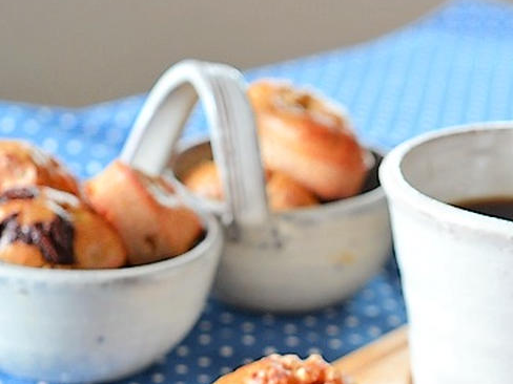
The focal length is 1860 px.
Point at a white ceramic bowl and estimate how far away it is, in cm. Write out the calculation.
Position in the image: (301, 248)
Edges: (223, 252), (389, 248)
Span in the image = √((389 - 223)² + (252 - 248)²) = 166 px
True span ≈ 7.5 cm
Depth = focal length · true span / span in the image = 1860 · 7.5 / 166 = 84.0 cm
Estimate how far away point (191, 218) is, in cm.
79.3
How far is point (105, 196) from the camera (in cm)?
77.5
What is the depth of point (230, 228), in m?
0.826
